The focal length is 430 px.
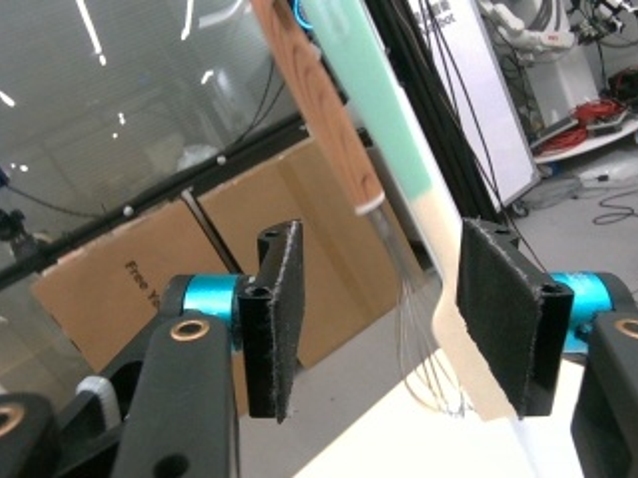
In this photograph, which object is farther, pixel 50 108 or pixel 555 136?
pixel 555 136

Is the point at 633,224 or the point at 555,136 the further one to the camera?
the point at 555,136

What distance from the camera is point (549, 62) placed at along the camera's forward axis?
96.30 inches

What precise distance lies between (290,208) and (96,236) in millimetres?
960

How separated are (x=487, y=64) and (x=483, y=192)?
1189 mm

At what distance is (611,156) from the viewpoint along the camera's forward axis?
7.790 ft

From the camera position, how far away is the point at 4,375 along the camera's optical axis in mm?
2264

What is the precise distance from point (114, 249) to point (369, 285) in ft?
3.58

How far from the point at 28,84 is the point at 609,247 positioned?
2.77 m

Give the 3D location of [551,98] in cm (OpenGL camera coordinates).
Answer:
(142.5, 86.2, -257.3)

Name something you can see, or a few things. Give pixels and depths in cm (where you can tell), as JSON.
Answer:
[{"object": "hanging spatula", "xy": [395, 150], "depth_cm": 18.7}, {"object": "wooden-handled whisk", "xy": [316, 98]}]

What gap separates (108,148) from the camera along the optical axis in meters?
2.36

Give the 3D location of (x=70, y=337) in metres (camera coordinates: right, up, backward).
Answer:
(-0.915, -0.365, -1.638)

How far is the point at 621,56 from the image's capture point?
264.4 cm

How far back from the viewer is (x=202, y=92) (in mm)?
2514

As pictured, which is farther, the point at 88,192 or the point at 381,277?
the point at 88,192

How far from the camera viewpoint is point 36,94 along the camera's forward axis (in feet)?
7.27

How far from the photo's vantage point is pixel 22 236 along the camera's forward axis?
95.0cm
